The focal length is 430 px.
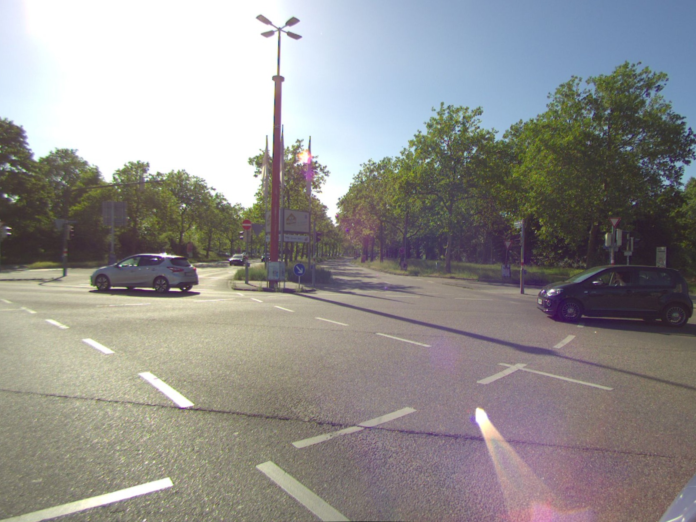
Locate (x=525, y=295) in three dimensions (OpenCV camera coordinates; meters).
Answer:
(7.84, 1.45, 18.73)

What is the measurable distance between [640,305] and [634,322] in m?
0.43

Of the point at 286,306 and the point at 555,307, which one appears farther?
the point at 286,306

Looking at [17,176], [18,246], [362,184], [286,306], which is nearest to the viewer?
[286,306]

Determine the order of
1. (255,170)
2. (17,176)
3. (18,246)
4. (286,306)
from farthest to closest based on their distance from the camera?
(18,246), (17,176), (255,170), (286,306)

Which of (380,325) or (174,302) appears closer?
(380,325)

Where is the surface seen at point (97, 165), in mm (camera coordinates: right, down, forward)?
(-32482, -11924, 57461)

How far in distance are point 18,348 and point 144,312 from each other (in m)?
4.19

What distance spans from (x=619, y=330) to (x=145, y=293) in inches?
597

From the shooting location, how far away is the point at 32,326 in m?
8.61

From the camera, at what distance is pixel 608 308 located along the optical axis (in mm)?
10486

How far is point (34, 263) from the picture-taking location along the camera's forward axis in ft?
126

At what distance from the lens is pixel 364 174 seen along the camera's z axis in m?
69.2

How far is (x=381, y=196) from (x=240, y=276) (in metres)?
26.3

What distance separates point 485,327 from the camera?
9.13 metres

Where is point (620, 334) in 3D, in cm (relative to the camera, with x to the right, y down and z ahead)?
(546, 142, 846)

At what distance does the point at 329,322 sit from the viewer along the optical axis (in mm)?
9565

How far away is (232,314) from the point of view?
10.9 meters

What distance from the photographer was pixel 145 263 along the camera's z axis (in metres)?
17.6

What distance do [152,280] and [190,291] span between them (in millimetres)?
1487

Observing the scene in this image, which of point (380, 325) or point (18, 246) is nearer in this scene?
point (380, 325)

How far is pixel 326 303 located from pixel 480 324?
555 centimetres

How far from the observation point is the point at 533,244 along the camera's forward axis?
5474cm
